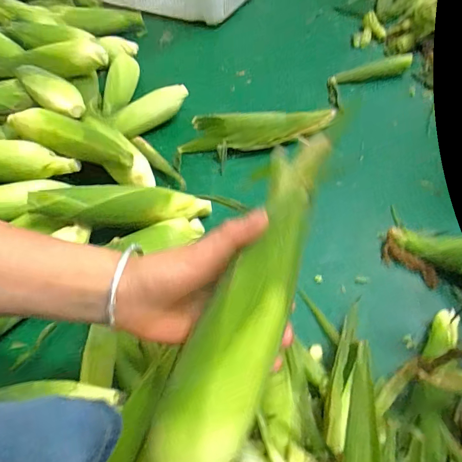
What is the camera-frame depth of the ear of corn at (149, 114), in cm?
78.2
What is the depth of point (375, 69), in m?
0.846
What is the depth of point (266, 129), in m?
0.704
